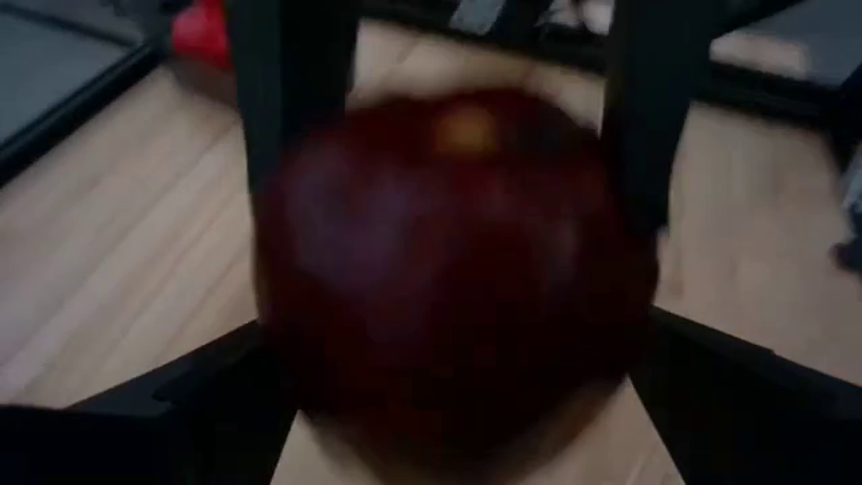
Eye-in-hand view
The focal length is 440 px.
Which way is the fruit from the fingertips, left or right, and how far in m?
left: 0.007 m
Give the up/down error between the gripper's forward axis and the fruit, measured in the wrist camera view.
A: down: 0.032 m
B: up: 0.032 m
B: up: 0.032 m
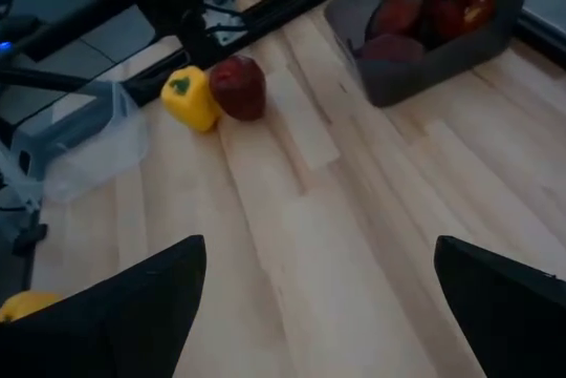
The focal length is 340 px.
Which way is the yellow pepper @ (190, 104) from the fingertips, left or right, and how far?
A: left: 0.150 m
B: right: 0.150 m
A: left: 0.150 m
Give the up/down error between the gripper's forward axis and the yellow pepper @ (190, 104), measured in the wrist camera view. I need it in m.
up: 0.004 m
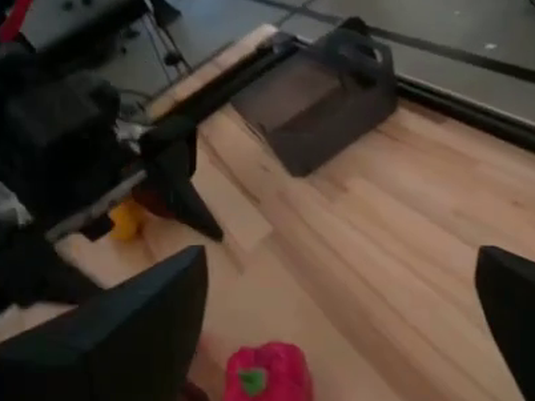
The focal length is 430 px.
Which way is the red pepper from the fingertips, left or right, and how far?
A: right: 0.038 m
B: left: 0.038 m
B: left: 0.038 m
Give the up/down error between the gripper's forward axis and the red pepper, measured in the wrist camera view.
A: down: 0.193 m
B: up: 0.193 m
A: down: 0.193 m
